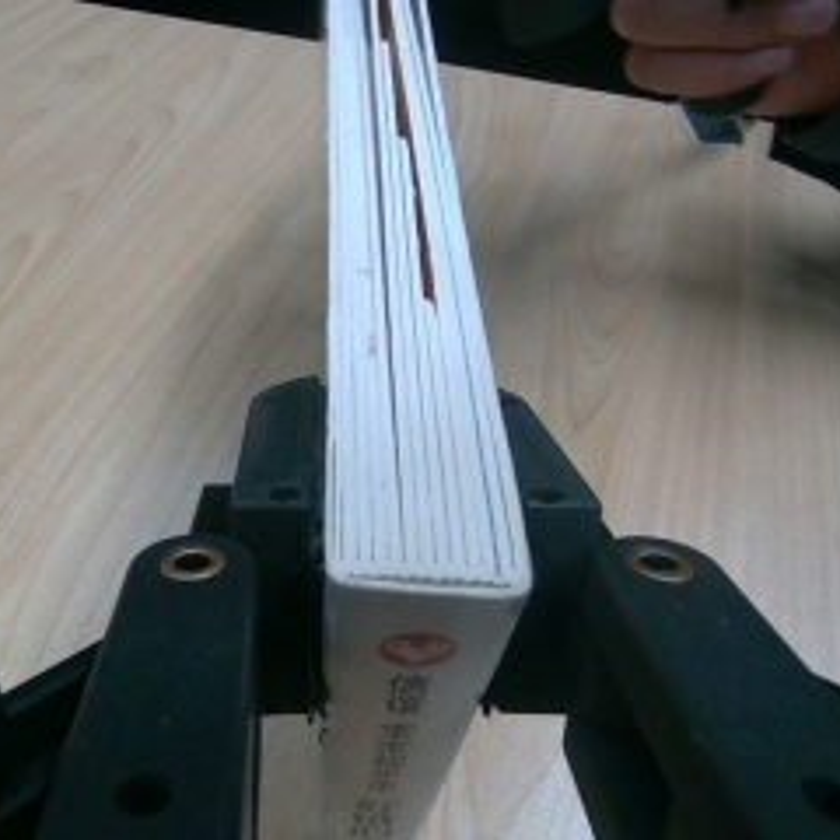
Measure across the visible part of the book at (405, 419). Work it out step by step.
Real size ≈ 1.8 cm
Edges: (331, 419), (499, 420)
Size in the image = √((499 - 331)² + (420 - 419)²) = 168 px
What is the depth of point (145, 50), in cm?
42.1
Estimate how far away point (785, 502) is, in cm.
22.0
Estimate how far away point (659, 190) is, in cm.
33.0
